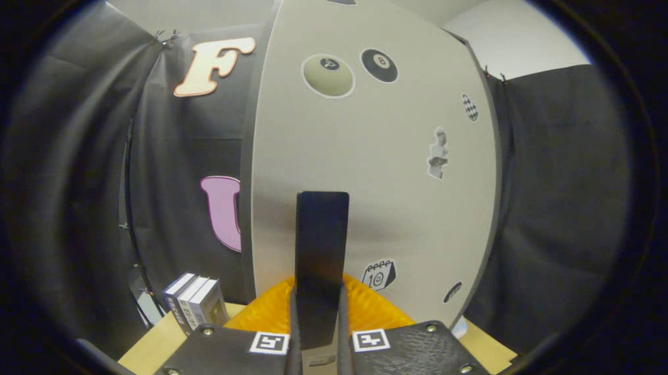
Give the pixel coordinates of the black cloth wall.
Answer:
(79, 177)

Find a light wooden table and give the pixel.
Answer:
(158, 347)

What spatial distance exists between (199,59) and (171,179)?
38.6cm

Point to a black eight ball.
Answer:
(379,65)

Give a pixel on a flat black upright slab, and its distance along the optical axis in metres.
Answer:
(321, 256), 0.120 metres

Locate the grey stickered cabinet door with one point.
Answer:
(368,164)

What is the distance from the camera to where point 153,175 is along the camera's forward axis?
0.389m

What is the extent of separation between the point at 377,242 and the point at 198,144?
1.514ft

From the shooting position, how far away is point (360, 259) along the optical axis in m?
0.166

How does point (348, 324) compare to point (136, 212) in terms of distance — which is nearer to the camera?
point (348, 324)

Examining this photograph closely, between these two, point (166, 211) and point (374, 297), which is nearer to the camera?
point (374, 297)

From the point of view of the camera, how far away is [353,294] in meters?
0.111

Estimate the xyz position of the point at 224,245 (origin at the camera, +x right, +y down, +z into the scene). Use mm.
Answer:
(-260, 160, 452)

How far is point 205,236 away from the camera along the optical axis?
437mm

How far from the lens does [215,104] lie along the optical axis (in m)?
0.425

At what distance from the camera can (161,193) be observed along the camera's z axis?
400mm

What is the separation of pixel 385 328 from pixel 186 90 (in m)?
0.627

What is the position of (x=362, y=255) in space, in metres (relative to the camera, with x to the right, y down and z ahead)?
(0.024, 0.063, 0.167)

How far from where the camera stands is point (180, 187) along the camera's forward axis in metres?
0.416

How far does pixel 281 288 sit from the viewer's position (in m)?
0.117

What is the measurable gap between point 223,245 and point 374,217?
0.429m

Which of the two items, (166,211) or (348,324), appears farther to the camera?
(166,211)

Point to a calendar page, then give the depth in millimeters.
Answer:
(379, 274), 178 millimeters
